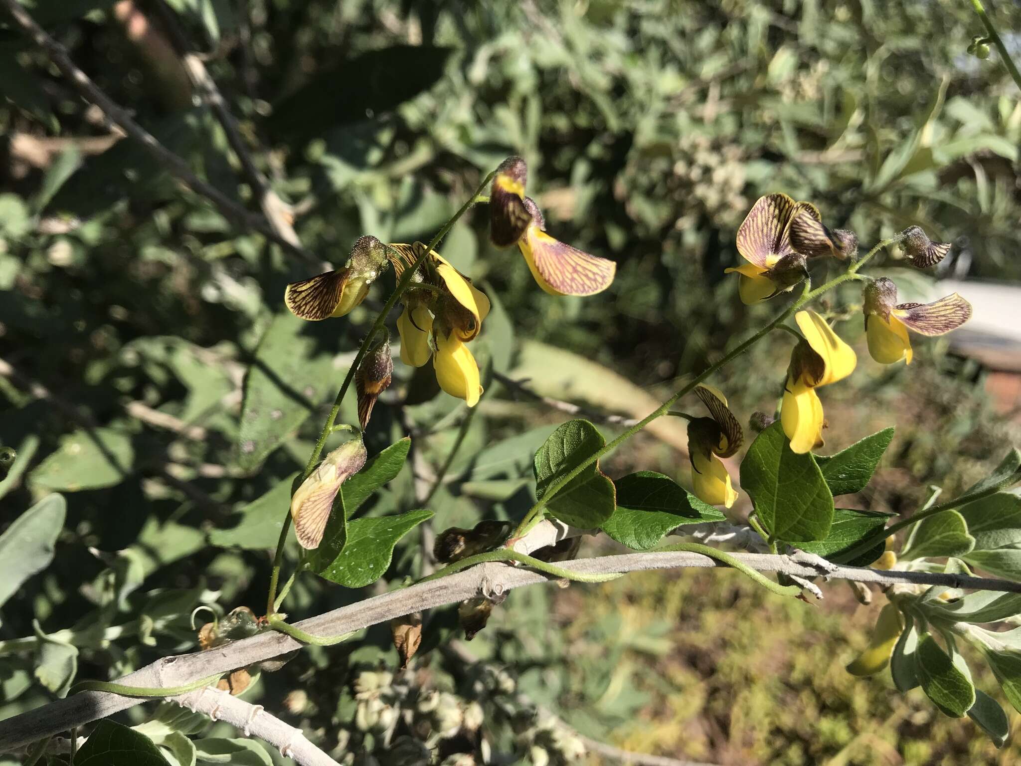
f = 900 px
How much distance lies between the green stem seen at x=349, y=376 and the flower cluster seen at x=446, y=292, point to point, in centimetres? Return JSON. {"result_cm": 2.1}
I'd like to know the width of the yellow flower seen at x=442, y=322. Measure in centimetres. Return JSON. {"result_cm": 1.6}
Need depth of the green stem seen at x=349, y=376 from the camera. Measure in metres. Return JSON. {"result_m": 0.146}
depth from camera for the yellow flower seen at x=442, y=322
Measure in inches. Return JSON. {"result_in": 6.0}
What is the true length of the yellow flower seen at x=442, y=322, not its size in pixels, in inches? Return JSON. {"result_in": 1.1}
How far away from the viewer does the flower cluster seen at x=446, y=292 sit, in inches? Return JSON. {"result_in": 5.9}
